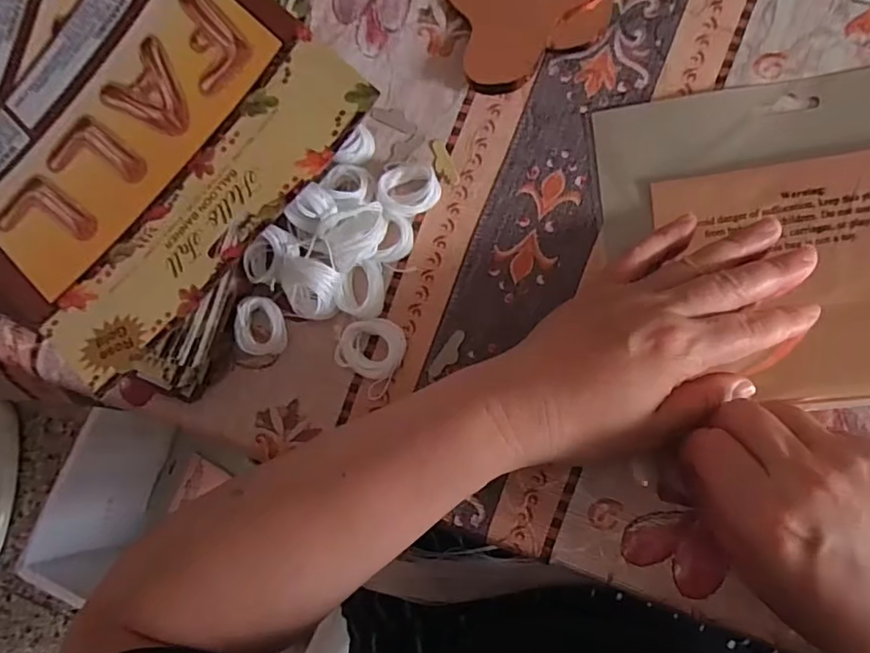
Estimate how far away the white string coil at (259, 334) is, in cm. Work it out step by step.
Edge pixels: (260, 296), (260, 357)
True size ~ 3.3 cm
Size in the image = 357 - 296 = 61 px
Focal length ~ 540 px
Distance = focal length * true size / size in the image = 540 * 3.3 / 61 = 29.2 cm
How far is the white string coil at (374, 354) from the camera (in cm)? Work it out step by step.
Edge pixels: (335, 350), (406, 349)
True size ~ 3.7 cm
Size in the image = sqrt((406 - 335)**2 + (350 - 349)**2) = 71 px
Distance = focal length * true size / size in the image = 540 * 3.7 / 71 = 28.1 cm
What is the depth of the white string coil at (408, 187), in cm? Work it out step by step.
Edge pixels: (376, 192), (441, 192)
True size ~ 3.5 cm
Size in the image = 441 - 376 = 65 px
Distance = focal length * true size / size in the image = 540 * 3.5 / 65 = 29.1 cm
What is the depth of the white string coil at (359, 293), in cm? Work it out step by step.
Edge pixels: (362, 261), (362, 319)
True size ~ 3.1 cm
Size in the image = 319 - 261 = 58 px
Distance = focal length * true size / size in the image = 540 * 3.1 / 58 = 28.9 cm
